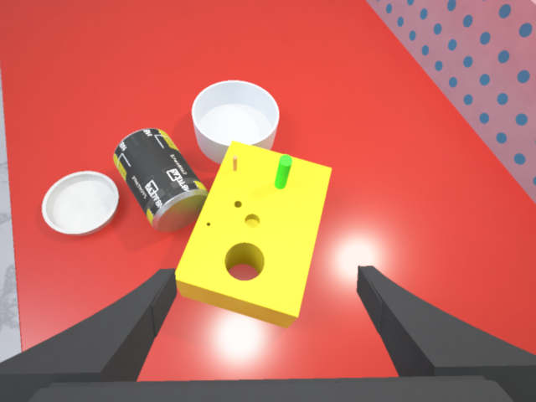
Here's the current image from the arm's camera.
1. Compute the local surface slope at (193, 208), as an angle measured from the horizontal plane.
About 90 degrees
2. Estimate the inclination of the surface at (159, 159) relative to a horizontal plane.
About 8 degrees
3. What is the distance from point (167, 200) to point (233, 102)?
About 225mm
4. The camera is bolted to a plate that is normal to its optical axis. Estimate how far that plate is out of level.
About 29 degrees
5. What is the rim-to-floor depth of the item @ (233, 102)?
About 42mm
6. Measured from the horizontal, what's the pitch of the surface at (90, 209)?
About 0 degrees
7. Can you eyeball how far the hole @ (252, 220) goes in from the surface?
About 14mm
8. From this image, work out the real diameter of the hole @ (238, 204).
About 9mm
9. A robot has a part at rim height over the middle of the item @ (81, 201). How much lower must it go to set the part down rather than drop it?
About 12mm
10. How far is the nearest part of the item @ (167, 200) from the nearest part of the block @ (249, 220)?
About 5mm
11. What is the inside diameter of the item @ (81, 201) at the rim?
About 78mm
